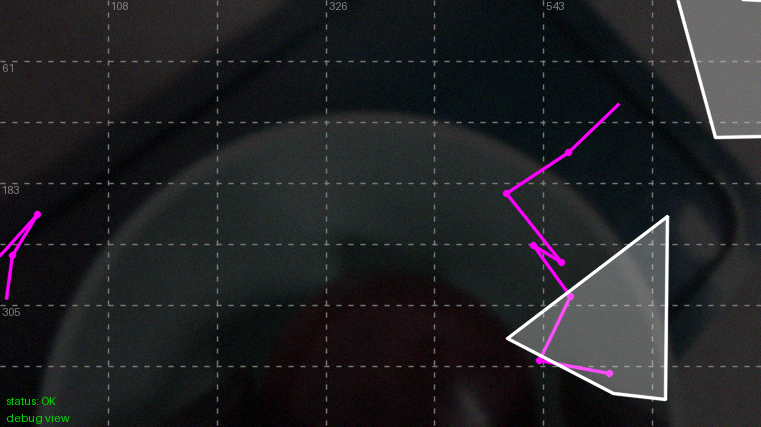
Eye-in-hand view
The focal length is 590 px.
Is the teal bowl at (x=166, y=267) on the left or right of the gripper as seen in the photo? left
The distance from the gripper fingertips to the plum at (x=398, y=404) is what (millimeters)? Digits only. 21
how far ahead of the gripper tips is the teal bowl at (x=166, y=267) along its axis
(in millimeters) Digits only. 10
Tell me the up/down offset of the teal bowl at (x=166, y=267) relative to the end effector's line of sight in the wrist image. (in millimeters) 22 up
